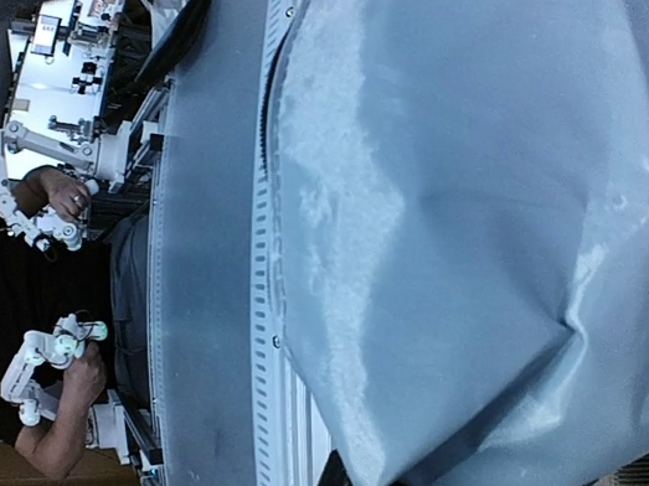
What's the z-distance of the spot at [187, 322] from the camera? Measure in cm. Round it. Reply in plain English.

Maybe 50cm.

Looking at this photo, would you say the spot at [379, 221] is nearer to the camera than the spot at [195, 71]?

Yes.

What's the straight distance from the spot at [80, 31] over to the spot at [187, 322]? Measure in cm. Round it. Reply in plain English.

I get 340cm.

